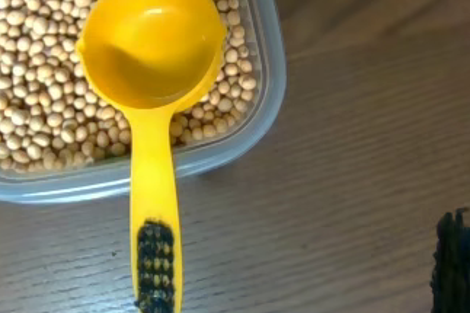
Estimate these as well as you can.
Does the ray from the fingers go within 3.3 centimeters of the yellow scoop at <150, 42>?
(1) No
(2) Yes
(2) Yes
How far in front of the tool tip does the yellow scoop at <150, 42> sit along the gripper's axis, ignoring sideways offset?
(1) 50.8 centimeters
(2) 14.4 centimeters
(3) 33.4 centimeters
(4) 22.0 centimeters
(2) 14.4 centimeters
